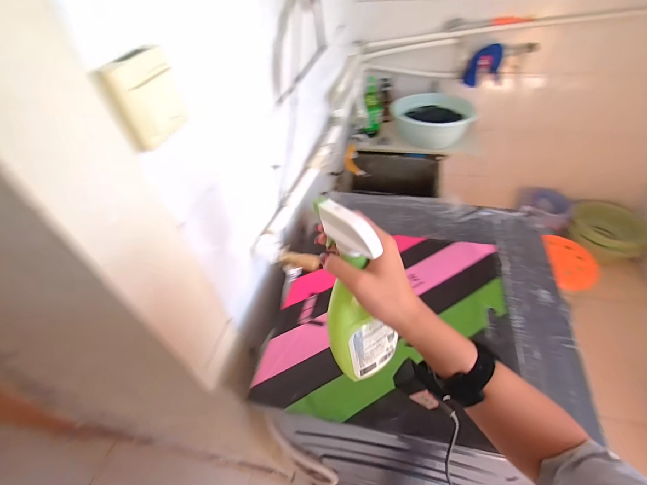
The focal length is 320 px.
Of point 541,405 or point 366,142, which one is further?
point 366,142

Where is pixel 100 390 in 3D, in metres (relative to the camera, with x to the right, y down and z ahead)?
(-0.753, 0.501, 1.163)

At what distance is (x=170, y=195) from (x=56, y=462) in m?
2.197

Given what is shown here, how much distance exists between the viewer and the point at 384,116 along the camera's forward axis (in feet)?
4.808

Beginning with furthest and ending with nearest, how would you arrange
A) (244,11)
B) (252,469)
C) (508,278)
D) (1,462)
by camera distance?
(1,462), (252,469), (508,278), (244,11)

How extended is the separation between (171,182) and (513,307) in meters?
0.656

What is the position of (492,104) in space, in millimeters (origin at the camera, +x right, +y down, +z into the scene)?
(782, -636, 1430)

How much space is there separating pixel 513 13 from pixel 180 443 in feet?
6.875

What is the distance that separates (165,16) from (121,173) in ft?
0.985

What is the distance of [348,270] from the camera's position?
0.988ft

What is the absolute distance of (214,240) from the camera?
0.569 meters

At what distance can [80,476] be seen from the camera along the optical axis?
1.871 meters

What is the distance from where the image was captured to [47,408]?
1191 mm

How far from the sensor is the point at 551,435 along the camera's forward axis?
0.285 meters

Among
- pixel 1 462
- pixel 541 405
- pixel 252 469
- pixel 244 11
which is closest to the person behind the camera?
pixel 541 405

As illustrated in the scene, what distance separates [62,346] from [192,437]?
536 millimetres

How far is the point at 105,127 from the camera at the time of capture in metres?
0.333

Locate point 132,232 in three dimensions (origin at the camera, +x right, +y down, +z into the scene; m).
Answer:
(-0.212, -0.012, 0.377)

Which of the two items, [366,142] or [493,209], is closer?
[493,209]

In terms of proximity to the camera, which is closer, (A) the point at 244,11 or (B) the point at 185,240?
(B) the point at 185,240

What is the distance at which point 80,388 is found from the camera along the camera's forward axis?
3.662ft

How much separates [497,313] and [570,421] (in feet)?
1.125

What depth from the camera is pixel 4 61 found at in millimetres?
252
